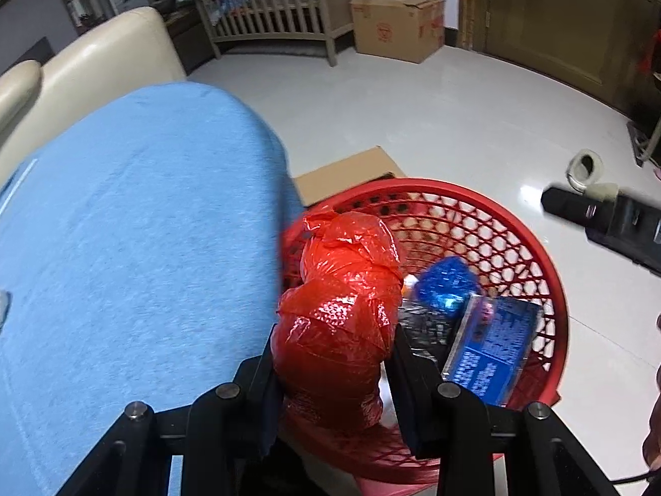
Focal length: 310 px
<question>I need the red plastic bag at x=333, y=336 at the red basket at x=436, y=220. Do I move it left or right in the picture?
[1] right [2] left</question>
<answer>1</answer>
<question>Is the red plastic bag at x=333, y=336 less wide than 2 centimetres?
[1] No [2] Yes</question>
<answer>1</answer>
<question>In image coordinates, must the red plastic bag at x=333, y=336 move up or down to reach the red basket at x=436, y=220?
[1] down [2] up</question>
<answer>2</answer>
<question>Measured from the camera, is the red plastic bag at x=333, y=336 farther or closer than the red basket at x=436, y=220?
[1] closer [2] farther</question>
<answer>1</answer>
